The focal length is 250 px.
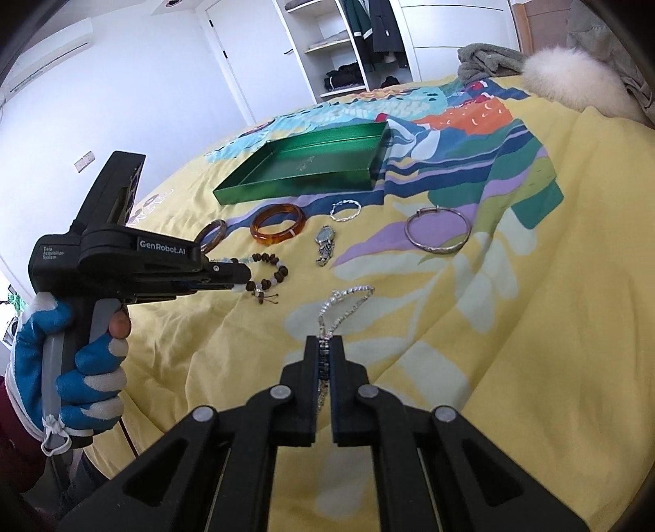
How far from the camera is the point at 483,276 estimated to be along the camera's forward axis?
0.16 meters

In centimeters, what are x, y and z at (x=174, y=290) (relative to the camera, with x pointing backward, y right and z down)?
(-19.5, -13.3, 1.4)

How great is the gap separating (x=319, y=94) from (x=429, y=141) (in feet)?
5.25

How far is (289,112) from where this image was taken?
3.589 feet

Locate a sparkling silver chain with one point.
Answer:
[344,303]

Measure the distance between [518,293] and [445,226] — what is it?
0.12 metres

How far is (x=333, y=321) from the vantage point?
0.652 ft

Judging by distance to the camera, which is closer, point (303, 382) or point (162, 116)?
point (303, 382)

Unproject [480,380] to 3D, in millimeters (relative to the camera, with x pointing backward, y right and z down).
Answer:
(-113, 89, 60)

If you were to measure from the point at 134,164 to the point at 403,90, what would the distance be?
107.5 centimetres

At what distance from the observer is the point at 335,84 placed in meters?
1.45

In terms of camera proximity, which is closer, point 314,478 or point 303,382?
point 303,382

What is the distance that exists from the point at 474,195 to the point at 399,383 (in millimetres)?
229

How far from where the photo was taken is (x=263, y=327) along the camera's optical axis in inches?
8.65

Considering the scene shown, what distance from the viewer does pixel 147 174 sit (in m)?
1.54

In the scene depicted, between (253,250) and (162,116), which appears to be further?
(162,116)

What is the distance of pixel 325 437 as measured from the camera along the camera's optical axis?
0.428 feet

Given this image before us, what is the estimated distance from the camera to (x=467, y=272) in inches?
6.96
